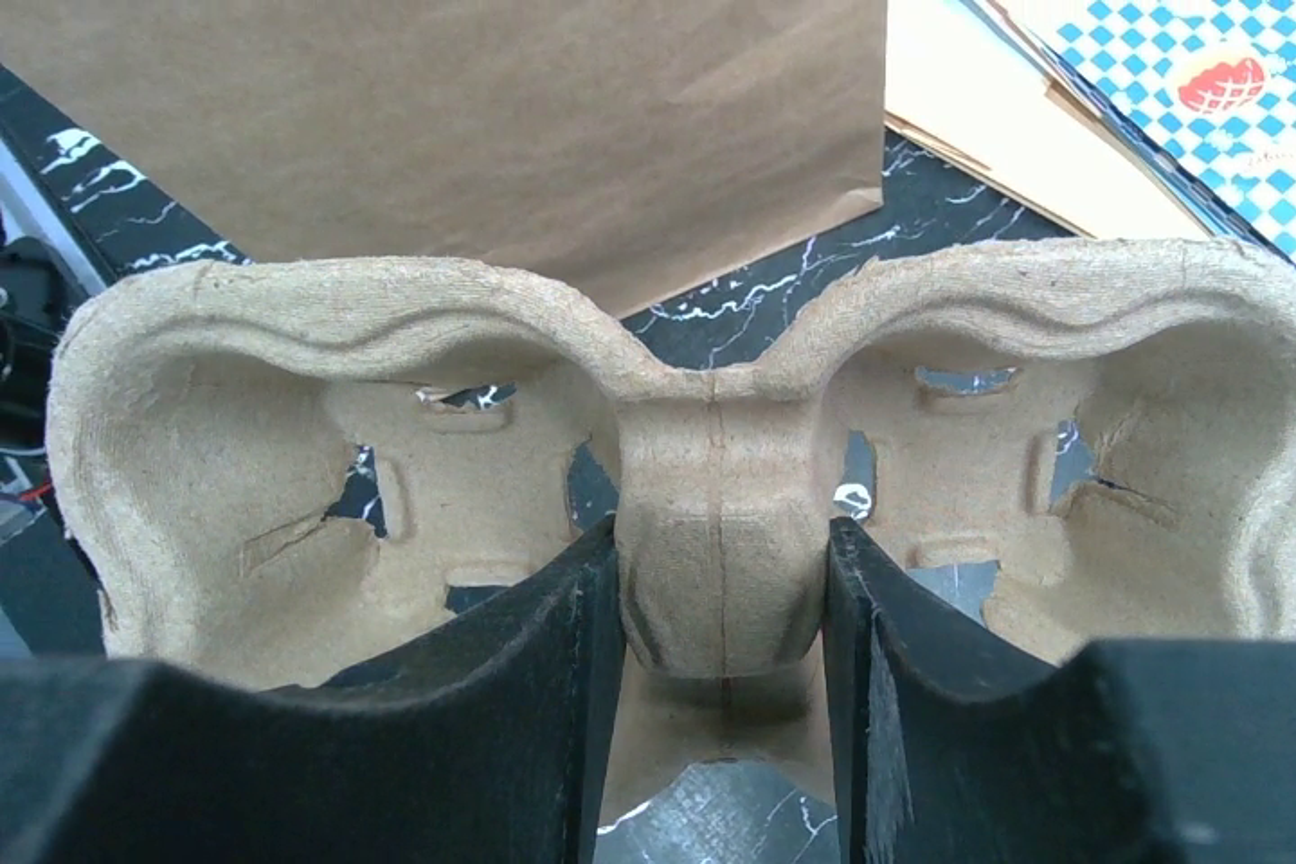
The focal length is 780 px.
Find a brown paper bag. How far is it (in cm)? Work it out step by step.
Pixel: (612, 144)
Opposite edges: (123, 157), (881, 157)
Apparent span = 881 - 123 = 758 px
Actual span ≈ 29.8 cm
Distance = focal length × actual span / apparent span = 780 × 29.8 / 758 = 30.7 cm
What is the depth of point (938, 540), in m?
0.160
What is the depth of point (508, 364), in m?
0.130
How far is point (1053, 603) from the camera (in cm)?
16.1
